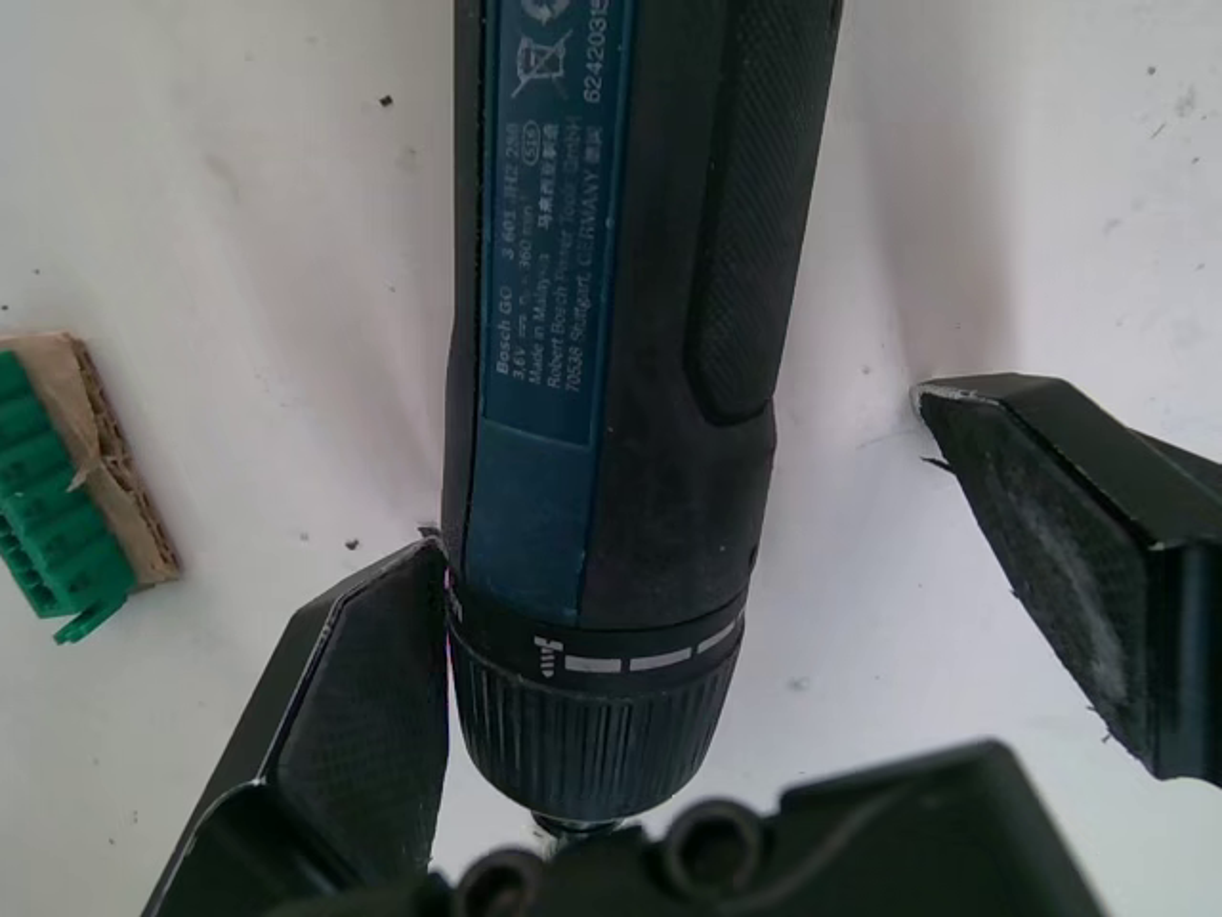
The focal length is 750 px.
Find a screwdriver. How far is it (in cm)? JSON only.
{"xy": [638, 134], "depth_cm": 6.4}
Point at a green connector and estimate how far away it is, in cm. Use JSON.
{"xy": [62, 553], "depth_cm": 11.9}
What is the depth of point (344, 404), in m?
0.114
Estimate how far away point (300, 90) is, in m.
0.095
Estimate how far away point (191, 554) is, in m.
0.130
